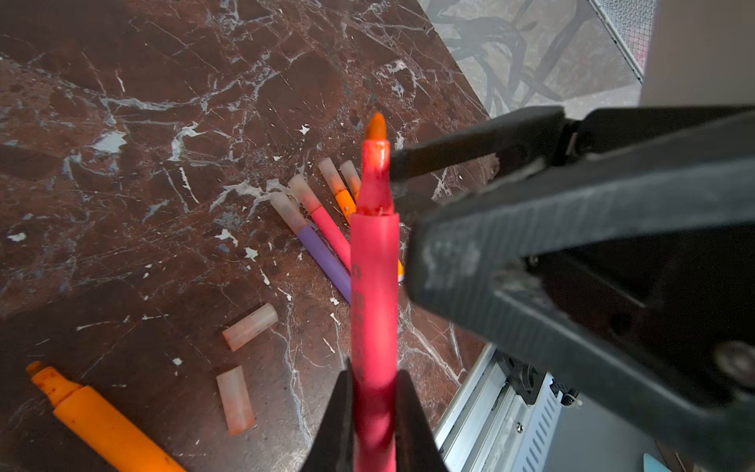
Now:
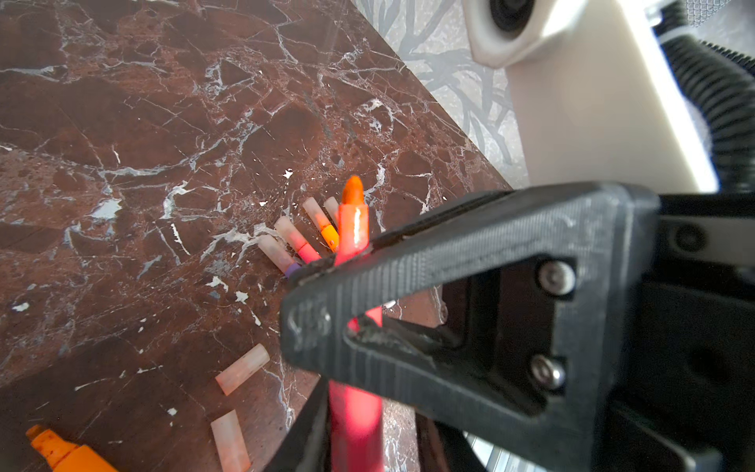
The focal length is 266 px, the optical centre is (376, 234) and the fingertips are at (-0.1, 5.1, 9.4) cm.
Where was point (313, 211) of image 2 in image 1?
[329, 173]
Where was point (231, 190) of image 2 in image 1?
[244, 139]
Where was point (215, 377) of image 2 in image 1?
[222, 332]
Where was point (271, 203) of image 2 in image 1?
[285, 159]
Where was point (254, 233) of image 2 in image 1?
[267, 188]
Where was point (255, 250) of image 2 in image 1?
[267, 207]
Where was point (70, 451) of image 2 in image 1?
[73, 390]
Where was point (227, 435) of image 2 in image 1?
[233, 390]
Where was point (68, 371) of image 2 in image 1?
[69, 310]
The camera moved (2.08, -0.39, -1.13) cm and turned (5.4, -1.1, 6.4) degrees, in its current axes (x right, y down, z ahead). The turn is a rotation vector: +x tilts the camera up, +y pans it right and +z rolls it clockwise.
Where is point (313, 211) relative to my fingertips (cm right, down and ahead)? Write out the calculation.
Match in image 1: (329, 173)
Lens distortion: small
Without the rotation = (329, 173) rotated by (-5.4, 1.1, -6.4) degrees = (330, 204)
Parallax in x = 330 − 313 = 17 px
Pixels from centre = 330 − 376 = -46 px
Depth = (focal length × move right − pixels from centre × move ahead) / parallax = (266 × 2.08 − (-46) × (-1.13)) / 17 = (553.28 − 51.98) / 17 = 501.3 / 17 = 29.5 cm
Right of the camera ≈ -7.0 cm
Down from the camera ≈ -2.4 cm
From the fingertips = (right, down, depth) − fingertips = (-7.0, -2.4, 29.5) − (-0.1, 5.1, 9.4) = (-6.9, -7.5, 20.1) cm
Between the fingers? no
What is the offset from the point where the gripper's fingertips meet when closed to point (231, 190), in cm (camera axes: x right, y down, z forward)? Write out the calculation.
Match in image 1: (244, 139)
Lens distortion: small
Without the rotation = (244, 139) rotated by (-5.4, 1.1, -6.4) degrees = (246, 181)
Parallax in x = 246 − 231 = 15 px
Pixels from centre = 246 − 376 = -130 px
Depth = (focal length × move right − pixels from centre × move ahead) / parallax = (266 × 2.08 − (-130) × (-1.13)) / 15 = (553.28 − 146.9) / 15 = 406.38 / 15 = 27.1 cm
Right of the camera ≈ -14.8 cm
Down from the camera ≈ -4.2 cm
From the fingertips = (right, down, depth) − fingertips = (-14.8, -4.2, 27.1) − (-0.1, 5.1, 9.4) = (-14.7, -9.3, 17.7) cm
Between the fingers? no
